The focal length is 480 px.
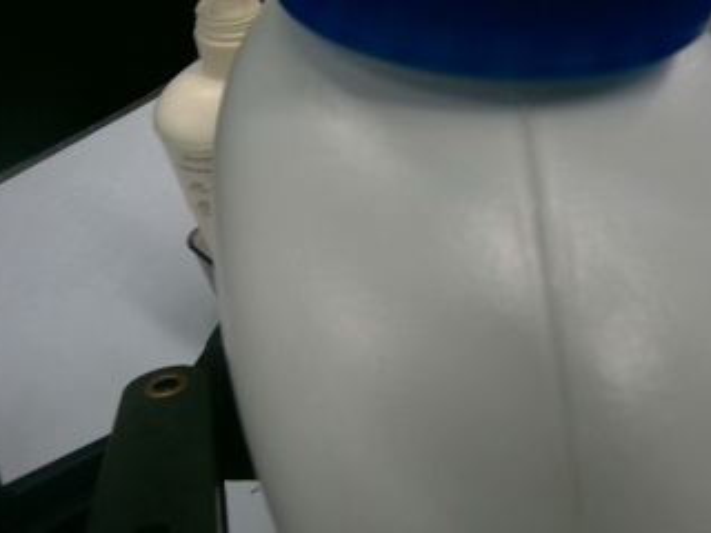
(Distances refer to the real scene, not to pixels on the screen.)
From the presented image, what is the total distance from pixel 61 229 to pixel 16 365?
128mm

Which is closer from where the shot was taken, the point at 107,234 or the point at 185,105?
the point at 185,105

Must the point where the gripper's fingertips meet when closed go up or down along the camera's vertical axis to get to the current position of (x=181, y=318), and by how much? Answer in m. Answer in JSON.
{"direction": "down", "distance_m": 0.033}

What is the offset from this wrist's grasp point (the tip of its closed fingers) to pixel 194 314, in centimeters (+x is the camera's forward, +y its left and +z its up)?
(26.0, 13.6, -3.0)

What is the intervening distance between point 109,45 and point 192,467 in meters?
1.622

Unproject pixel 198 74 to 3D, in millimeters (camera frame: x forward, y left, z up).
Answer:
(234, 74, 92)

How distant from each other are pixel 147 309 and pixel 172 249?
5.9cm

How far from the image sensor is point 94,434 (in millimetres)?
320

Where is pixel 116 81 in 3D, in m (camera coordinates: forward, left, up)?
(1.459, 0.702, 0.548)

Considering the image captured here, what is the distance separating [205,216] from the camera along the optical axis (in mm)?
268

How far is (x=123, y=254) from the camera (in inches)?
16.12

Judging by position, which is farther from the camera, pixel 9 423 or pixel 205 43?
pixel 9 423

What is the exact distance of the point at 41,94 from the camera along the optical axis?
1316 millimetres

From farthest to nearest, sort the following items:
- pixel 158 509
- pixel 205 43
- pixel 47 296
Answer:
pixel 47 296 → pixel 205 43 → pixel 158 509

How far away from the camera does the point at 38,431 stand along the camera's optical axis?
0.322 metres

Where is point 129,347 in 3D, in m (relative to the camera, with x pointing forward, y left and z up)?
(0.357, 0.162, -0.058)

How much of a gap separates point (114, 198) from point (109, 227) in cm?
3.6

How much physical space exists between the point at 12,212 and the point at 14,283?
0.086m

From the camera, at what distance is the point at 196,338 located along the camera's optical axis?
359 mm

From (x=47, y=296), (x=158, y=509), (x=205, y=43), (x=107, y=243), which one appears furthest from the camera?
(x=107, y=243)

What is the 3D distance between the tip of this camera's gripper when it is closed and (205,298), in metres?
0.299

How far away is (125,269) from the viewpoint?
40.0 cm

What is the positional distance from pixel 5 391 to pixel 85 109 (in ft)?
4.355

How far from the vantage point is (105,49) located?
54.75 inches

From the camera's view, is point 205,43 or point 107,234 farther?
point 107,234

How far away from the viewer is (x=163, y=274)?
1.300ft

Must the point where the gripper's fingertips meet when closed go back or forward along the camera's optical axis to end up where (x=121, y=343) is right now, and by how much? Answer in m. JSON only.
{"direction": "forward", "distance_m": 0.248}
